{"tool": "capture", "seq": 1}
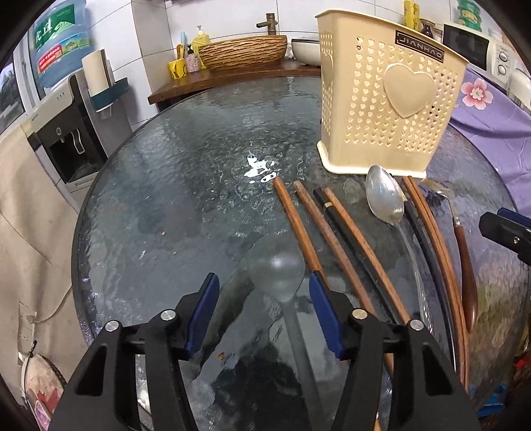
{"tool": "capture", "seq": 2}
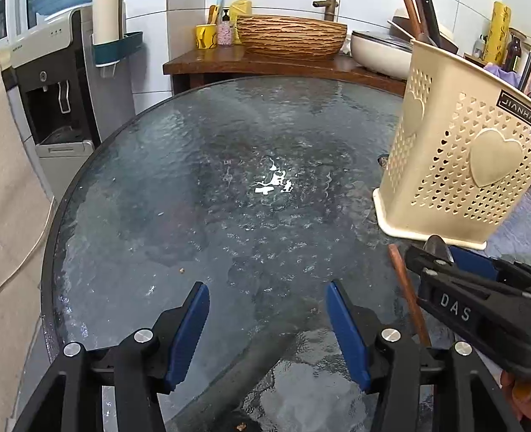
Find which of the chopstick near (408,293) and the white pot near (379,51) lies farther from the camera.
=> The white pot
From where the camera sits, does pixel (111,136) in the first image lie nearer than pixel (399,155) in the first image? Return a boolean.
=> False
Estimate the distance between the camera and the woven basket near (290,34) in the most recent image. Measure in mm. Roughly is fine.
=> Around 620mm
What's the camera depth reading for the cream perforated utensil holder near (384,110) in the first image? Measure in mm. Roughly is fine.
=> Around 129mm
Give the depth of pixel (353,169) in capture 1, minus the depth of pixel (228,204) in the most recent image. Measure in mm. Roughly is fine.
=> -41mm
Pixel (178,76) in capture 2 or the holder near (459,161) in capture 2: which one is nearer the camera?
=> The holder near (459,161) in capture 2
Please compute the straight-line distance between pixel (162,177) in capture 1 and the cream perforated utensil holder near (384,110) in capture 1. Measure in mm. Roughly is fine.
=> Around 240mm
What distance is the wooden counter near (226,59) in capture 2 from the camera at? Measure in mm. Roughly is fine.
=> Around 673mm
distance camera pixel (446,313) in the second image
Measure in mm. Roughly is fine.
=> Around 96mm
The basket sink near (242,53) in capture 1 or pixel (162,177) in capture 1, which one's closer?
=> Pixel (162,177) in capture 1
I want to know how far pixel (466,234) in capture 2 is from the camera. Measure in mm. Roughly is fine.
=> Around 188mm
